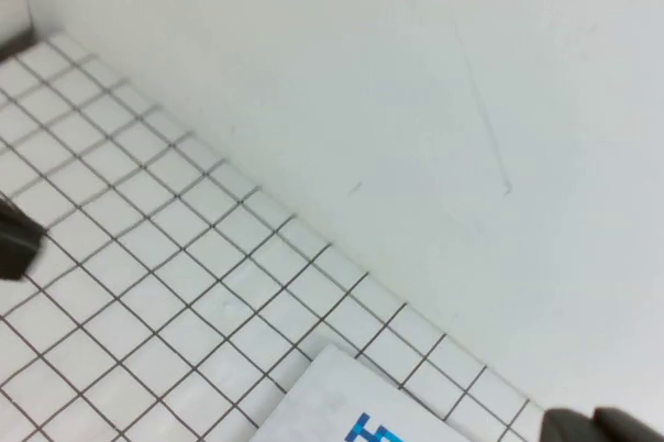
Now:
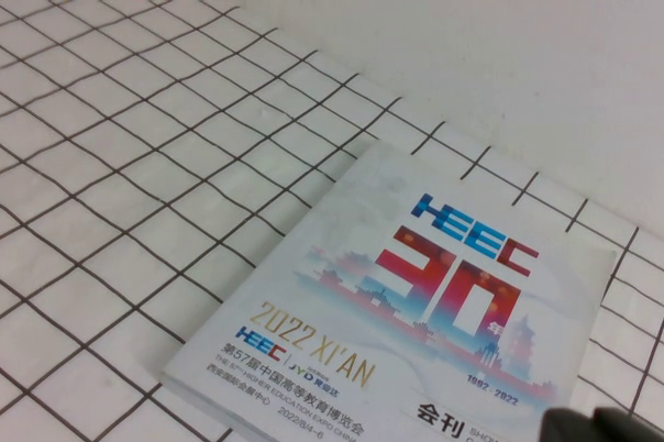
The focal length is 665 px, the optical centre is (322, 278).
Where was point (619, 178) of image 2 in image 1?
[554, 396]
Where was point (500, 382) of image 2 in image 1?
out of view
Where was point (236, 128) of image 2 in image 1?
[199, 328]
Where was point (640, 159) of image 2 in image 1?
[572, 390]
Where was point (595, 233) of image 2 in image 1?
out of view
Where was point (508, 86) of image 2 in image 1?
[458, 299]
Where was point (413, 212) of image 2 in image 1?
[347, 438]
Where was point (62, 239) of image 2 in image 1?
out of view
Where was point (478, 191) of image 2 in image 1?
[416, 405]
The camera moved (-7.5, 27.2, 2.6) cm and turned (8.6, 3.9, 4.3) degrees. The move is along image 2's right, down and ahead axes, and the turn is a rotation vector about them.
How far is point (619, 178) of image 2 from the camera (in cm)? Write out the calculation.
In image 1: (554, 396)
Lens distortion: small
With the camera's turn undone = (554, 396) rotated by (-8.6, -3.9, -4.3) degrees = (524, 482)
Parallax in y = 482 - 178 = 304 px
Pixels from centre = 482 - 278 = 204 px
Depth = (focal length * move down - pixels from centre * move ahead) / parallax = (665 * 27.2 - 204 * 2.6) / 304 = (18088 - 530.4) / 304 = 17557.6 / 304 = 57.8 cm
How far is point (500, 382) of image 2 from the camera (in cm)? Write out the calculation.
In image 1: out of view, so can't triangulate
Depth ≈ 43.0 cm
